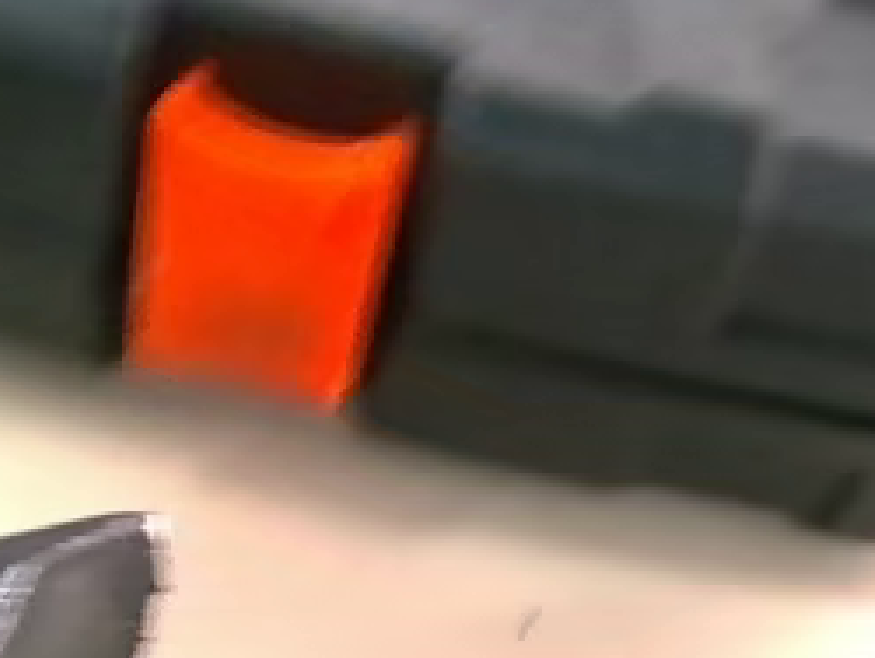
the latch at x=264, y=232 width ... 0.030 m
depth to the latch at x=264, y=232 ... 0.157 m
